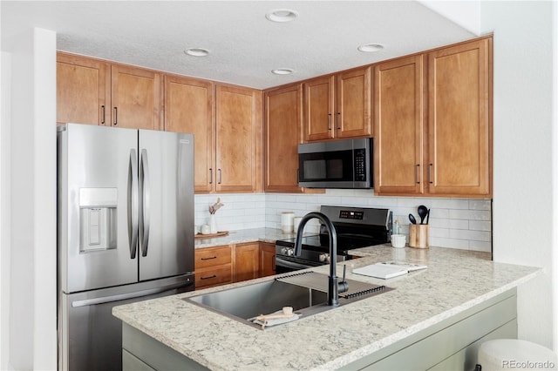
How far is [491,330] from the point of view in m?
2.19

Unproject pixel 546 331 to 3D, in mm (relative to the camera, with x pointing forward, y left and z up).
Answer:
(2354, -1482, -810)

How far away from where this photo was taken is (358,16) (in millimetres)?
2305

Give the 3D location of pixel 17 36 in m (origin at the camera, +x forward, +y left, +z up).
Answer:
(2.65, 1.64, 0.93)

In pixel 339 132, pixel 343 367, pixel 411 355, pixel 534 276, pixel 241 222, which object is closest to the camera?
pixel 343 367

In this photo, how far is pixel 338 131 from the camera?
353 cm

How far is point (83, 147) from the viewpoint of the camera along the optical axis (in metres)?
2.62

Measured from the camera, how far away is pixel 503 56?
2.51 metres

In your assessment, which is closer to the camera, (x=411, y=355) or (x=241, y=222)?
(x=411, y=355)

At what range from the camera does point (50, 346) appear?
2602mm

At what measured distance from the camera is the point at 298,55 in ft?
9.95

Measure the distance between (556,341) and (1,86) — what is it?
3.94 meters

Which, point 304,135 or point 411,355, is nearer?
point 411,355

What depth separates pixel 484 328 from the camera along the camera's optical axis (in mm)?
2125

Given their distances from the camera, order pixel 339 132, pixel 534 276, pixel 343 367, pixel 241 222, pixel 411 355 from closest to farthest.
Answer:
pixel 343 367 < pixel 411 355 < pixel 534 276 < pixel 339 132 < pixel 241 222

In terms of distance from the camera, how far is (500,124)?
99.7 inches

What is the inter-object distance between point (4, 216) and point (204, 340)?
2546 mm

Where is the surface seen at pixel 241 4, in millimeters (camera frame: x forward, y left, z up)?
(2152, 192, 918)

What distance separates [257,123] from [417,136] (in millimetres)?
1714

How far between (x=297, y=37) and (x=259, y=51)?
1.27 ft

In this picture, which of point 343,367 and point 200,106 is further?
point 200,106

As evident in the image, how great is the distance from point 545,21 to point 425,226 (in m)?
1.48

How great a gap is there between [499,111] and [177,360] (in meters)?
2.25
